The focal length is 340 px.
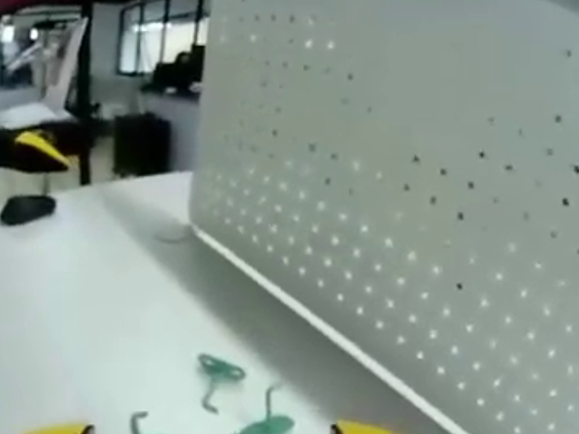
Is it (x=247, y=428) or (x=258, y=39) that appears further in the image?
(x=258, y=39)

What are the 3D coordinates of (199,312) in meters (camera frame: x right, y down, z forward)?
(-0.093, 0.100, 0.343)

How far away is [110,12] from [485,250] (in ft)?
19.860

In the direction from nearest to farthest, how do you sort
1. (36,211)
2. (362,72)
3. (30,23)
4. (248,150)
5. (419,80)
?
1. (419,80)
2. (362,72)
3. (248,150)
4. (36,211)
5. (30,23)

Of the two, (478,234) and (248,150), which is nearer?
(478,234)

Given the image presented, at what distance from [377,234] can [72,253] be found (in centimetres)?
36.2

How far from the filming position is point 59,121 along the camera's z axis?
638 millimetres

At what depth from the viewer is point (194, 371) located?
0.270m

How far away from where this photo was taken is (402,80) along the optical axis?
0.863 feet

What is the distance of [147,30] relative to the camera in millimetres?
4491

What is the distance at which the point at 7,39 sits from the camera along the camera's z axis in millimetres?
3447

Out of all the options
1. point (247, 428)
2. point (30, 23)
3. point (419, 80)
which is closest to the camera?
point (247, 428)

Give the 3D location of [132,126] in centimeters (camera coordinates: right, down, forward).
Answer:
(-115.7, -73.1, 240.1)

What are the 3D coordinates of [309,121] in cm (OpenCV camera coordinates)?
(2.2, -9.4, 33.3)

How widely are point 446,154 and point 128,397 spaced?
317 mm

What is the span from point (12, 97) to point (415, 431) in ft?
14.377

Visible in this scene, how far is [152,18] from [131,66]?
3.047 ft

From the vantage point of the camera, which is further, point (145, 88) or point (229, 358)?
point (145, 88)

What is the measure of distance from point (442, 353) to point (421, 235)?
0.106m

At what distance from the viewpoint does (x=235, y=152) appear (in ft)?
1.339

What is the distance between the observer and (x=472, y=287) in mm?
251

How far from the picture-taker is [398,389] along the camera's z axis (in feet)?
0.994

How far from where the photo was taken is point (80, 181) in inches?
34.48
